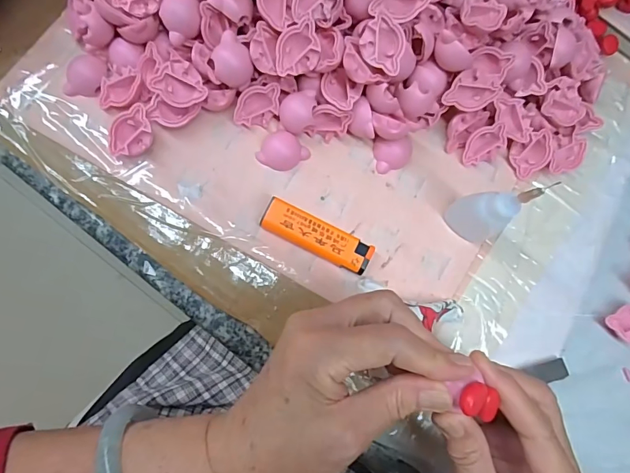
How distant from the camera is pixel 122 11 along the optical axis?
0.287m

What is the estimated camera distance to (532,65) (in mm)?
317

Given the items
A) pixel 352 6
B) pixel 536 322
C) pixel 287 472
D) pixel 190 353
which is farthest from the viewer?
pixel 190 353

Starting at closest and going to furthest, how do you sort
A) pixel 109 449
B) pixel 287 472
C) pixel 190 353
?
pixel 287 472, pixel 109 449, pixel 190 353

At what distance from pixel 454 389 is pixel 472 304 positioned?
0.116m

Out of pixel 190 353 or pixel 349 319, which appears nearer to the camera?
pixel 349 319

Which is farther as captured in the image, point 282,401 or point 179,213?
point 179,213

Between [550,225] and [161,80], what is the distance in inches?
11.96

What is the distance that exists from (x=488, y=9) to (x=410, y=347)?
237 mm

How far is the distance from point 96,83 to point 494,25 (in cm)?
27.7

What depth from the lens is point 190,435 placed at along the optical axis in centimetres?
21.8

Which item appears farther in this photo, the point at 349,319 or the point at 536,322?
the point at 536,322

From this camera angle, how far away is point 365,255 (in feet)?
0.984

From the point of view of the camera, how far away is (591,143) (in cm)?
34.7

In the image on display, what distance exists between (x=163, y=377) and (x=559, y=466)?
288mm

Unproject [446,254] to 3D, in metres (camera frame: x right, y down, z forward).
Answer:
(0.098, 0.014, 0.319)

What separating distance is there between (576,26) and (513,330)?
23.8cm

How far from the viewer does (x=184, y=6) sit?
0.291 metres

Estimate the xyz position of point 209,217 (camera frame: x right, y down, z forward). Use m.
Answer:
(-0.074, -0.014, 0.302)

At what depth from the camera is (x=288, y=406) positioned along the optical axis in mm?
192

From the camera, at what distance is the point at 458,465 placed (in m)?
0.221

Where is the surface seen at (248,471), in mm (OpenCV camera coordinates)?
(-30, 107, 194)

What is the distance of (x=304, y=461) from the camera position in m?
0.192
